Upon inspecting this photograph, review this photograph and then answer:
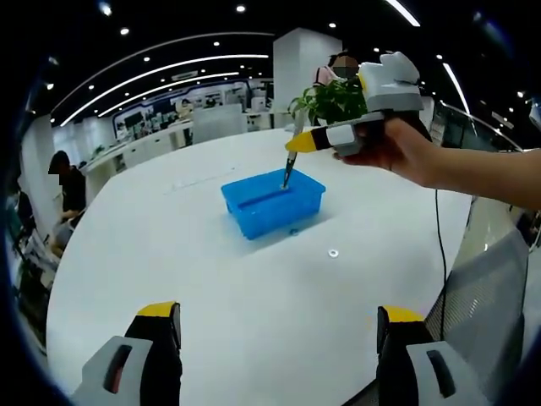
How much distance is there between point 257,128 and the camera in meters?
3.42

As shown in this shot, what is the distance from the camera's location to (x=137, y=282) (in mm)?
214

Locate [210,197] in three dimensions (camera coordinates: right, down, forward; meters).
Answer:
(-0.166, -0.052, 0.407)

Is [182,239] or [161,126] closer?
[182,239]

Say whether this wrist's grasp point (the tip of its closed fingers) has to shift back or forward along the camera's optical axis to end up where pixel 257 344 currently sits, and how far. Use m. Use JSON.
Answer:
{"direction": "forward", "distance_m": 0.046}

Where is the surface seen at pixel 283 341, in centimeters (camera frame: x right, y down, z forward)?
(0.5, 13.6, 16.5)

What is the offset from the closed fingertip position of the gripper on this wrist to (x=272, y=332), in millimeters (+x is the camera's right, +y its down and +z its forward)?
(-11, 71, 58)

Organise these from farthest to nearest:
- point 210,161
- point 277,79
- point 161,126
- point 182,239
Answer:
point 161,126 > point 277,79 > point 210,161 > point 182,239

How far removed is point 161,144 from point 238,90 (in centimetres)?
365.7

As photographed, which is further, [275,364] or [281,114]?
[281,114]

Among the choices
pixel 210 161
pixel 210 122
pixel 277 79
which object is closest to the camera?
pixel 210 161

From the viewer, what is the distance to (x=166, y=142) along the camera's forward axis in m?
1.92

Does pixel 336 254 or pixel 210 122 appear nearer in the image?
pixel 336 254

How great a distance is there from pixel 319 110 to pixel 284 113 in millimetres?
2357

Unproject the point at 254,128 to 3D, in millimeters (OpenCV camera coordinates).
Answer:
(-520, -1900, 3403)

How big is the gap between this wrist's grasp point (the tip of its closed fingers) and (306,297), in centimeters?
10.8

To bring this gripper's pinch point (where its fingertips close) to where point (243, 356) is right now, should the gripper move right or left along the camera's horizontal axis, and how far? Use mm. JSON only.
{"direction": "left", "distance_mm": 43}

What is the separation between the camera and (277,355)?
0.15 meters

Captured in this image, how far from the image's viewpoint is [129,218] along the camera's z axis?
0.35 meters

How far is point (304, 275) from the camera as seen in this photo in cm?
23.7

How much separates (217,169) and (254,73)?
5515 millimetres

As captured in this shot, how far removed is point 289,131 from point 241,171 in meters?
0.65

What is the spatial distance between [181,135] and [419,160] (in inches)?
145.45

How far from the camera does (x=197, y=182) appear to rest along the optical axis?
480mm

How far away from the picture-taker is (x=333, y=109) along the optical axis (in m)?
0.56

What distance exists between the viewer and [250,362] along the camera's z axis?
0.14m

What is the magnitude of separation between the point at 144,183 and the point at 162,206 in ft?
0.89
